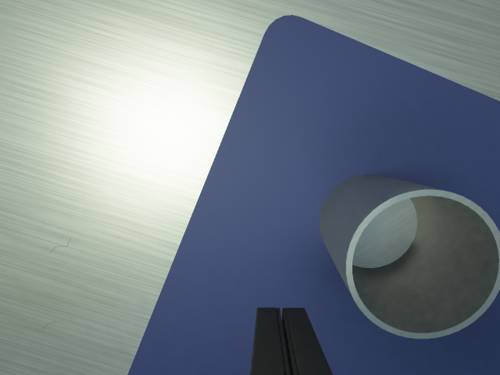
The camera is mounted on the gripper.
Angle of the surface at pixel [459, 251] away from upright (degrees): 1
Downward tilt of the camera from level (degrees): 82
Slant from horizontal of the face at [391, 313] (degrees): 90
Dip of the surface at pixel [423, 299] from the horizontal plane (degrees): 89
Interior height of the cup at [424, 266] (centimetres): 6.5
